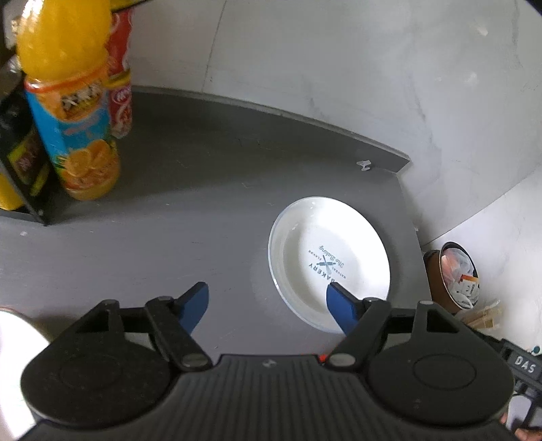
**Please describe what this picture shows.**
A black gripper is positioned over a dark grey surface holding a white oval dish, with colourful patterned objects at the upper left and part of another white round item at the lower left.

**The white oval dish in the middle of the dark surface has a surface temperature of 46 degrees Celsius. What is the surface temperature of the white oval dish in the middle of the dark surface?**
The surface temperature of the dish is 46 degrees Celsius.

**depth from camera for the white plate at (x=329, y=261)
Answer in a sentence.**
The image puts the white plate at (x=329, y=261) at a depth of 33.5 cm.

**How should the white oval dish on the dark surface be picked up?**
Gently, by its rim.

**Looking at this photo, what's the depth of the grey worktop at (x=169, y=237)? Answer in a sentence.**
The depth of the grey worktop at (x=169, y=237) is 28.1 cm.

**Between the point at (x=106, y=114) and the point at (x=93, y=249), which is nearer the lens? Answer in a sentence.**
For the point at (x=93, y=249) versus the point at (x=106, y=114), closer to the camera is the point at (x=106, y=114).

